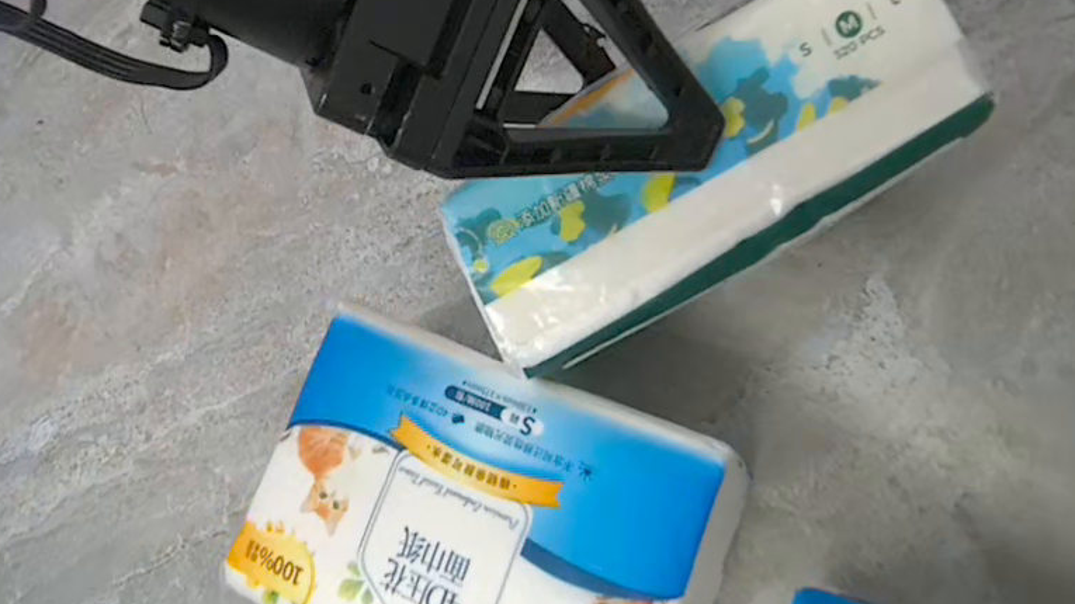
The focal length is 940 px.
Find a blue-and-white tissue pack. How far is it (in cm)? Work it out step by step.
Pixel: (836, 70)
Opposite edges: (473, 290), (952, 19)
Apparent size = √((952 - 473)² + (290 - 19)²) = 550 px
True size ≈ 14.5 cm
Depth = focal length · true size / apparent size = 940 · 14.5 / 550 = 24.8 cm
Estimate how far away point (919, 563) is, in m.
0.284
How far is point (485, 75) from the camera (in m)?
0.217
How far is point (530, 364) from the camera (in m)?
0.273
